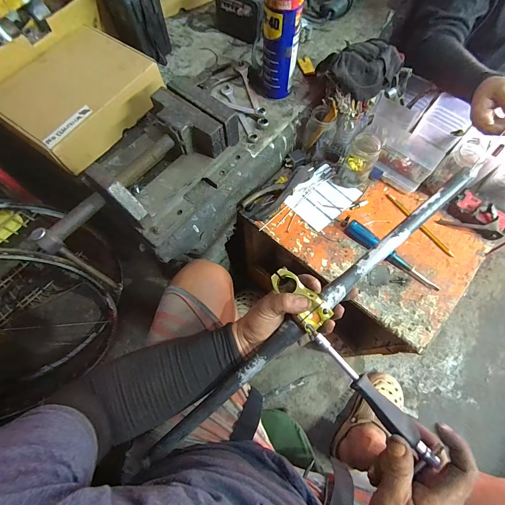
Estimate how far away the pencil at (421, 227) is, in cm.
58.9
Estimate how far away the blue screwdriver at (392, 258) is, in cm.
55.4
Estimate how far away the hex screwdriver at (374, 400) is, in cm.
34.2
